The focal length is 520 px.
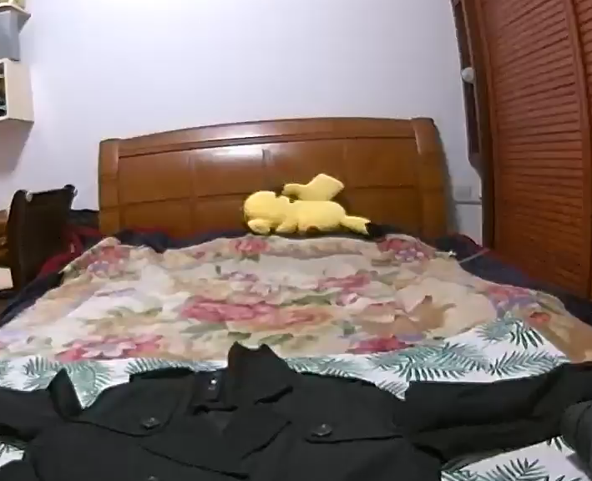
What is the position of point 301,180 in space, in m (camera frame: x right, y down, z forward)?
(0.028, -0.251, 2.153)

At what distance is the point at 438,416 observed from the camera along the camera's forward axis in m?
0.542

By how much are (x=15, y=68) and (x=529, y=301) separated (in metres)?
2.231

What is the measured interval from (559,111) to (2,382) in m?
1.473

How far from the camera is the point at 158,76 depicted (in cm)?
221.1

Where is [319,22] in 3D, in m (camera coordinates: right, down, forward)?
(0.142, -0.993, 2.200)

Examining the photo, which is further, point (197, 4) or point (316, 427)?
point (197, 4)

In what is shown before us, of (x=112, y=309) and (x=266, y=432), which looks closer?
(x=266, y=432)

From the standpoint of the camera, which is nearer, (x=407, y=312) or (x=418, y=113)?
(x=407, y=312)

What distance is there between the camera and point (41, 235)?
160.4 cm

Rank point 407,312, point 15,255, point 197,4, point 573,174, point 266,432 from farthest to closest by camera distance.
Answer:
point 197,4 → point 15,255 → point 573,174 → point 407,312 → point 266,432

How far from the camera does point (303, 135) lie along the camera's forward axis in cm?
217.5

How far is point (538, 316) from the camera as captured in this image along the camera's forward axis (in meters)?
0.861

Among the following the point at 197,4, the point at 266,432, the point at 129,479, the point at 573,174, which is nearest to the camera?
the point at 129,479

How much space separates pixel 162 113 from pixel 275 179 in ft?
1.969

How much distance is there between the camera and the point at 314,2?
7.184 ft

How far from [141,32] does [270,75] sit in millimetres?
630

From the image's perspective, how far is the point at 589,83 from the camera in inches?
41.58

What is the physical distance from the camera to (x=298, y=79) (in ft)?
7.312

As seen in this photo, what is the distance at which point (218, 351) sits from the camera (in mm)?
930

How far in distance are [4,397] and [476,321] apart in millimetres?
828

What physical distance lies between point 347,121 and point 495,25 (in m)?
0.792

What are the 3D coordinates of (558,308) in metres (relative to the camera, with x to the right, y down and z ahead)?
(0.508, 0.105, 0.890)
